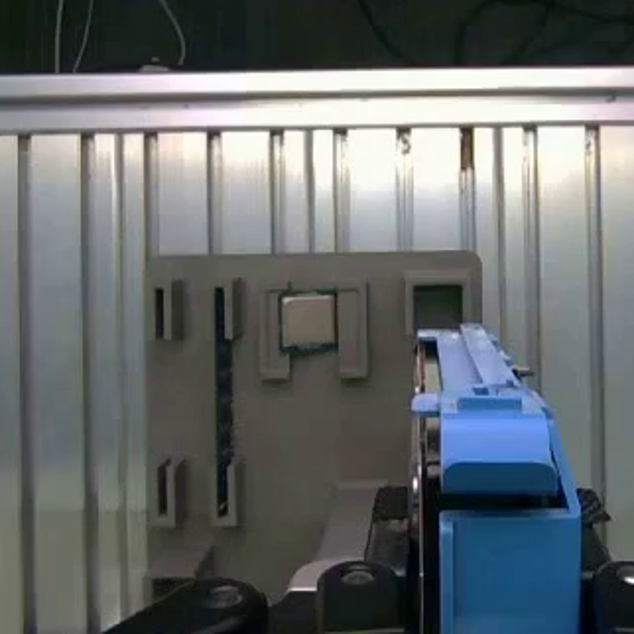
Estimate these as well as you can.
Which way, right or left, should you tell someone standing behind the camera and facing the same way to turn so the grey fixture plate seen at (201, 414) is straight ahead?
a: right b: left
b
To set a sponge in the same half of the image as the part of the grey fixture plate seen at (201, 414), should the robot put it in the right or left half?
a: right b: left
b
